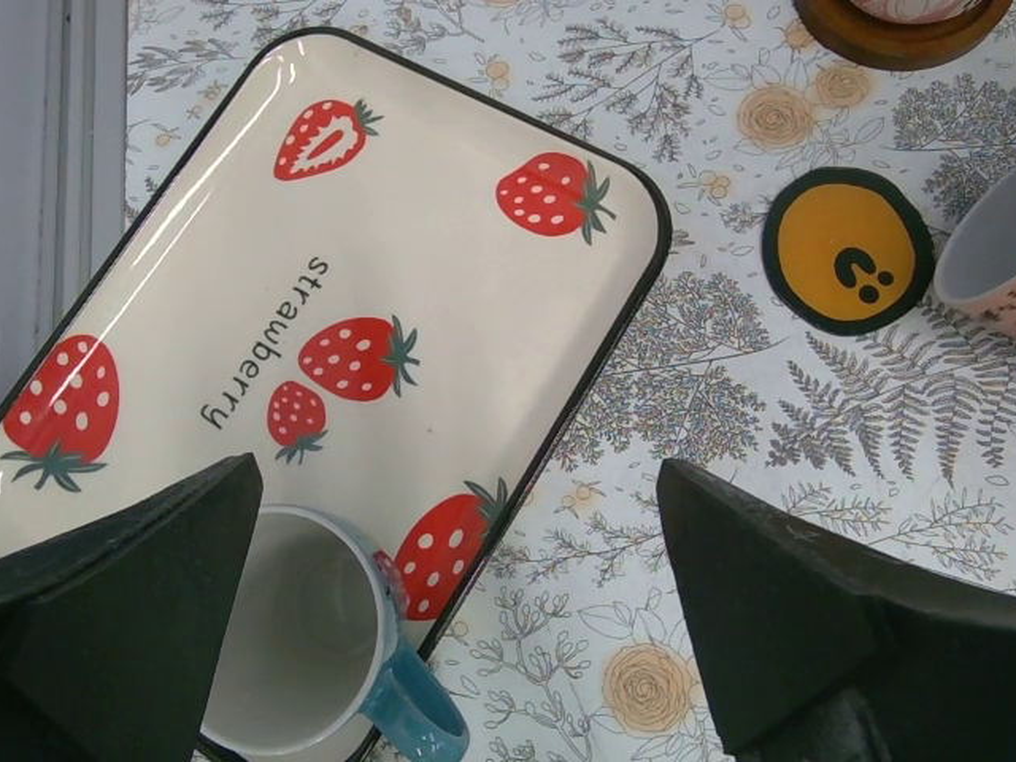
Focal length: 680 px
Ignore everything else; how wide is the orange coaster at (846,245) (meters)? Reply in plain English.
The orange coaster at (846,245) measures 0.086m across.
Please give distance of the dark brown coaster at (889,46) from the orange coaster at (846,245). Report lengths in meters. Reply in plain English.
Taking depth into account, the dark brown coaster at (889,46) and the orange coaster at (846,245) are 0.113m apart.
